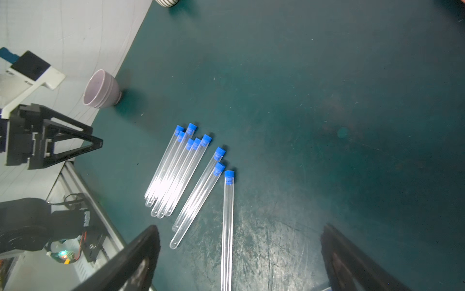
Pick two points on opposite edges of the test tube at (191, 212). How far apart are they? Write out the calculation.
True size ≈ 16.6 cm
Edges: (171, 248), (221, 163)
Apparent size = √((221 − 171)² + (248 − 163)²) = 99 px
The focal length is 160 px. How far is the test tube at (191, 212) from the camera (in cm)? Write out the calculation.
Distance = focal length × true size / apparent size = 160 × 16.6 / 99 = 26.8 cm
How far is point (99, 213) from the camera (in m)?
0.401
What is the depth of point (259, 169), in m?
0.255
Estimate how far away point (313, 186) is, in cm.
21.5
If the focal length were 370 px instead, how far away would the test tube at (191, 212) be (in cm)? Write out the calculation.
Distance = focal length × true size / apparent size = 370 × 16.6 / 99 = 62.0 cm
